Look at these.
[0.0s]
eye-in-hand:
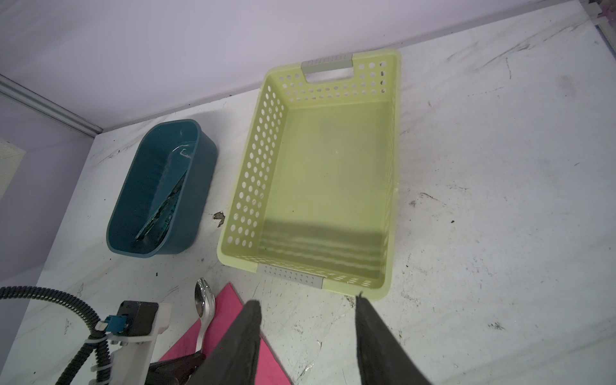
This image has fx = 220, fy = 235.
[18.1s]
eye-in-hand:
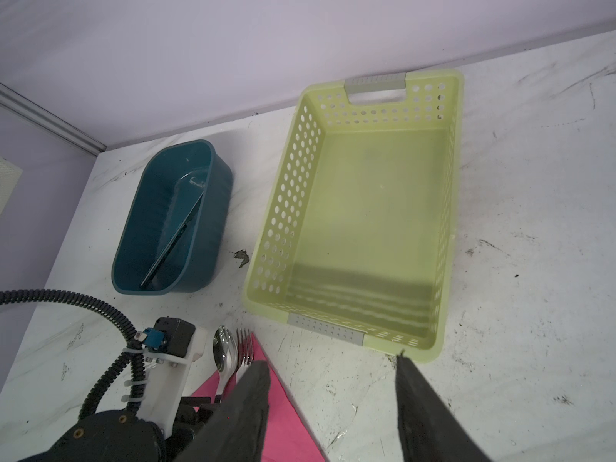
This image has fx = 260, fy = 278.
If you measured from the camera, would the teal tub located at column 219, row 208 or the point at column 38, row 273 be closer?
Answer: That's the teal tub located at column 219, row 208.
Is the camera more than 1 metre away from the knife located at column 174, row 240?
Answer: no
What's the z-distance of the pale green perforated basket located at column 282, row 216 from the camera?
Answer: The pale green perforated basket located at column 282, row 216 sits about 0.348 metres away.
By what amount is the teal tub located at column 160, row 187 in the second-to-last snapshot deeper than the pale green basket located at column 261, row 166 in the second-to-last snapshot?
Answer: 0.131 metres more distance.
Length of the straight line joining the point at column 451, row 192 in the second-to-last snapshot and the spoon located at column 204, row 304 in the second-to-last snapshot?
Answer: About 0.383 metres.
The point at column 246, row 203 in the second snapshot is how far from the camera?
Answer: 0.457 metres or so.
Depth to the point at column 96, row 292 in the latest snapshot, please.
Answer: Close to 0.547 metres.
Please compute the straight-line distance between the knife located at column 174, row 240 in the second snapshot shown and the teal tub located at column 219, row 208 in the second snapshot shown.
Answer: Around 0.104 metres, point to point.
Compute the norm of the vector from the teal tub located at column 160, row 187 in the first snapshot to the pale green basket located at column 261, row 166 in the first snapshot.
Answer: I get 0.282 metres.
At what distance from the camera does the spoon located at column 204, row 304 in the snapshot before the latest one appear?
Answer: It's roughly 0.328 metres from the lens.
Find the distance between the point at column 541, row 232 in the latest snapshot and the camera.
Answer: Around 0.266 metres.
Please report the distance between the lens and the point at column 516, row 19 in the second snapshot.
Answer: I'd say 0.335 metres.
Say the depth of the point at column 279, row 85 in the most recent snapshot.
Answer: About 0.496 metres.
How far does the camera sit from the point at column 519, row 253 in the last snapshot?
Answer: 0.269 metres or so.
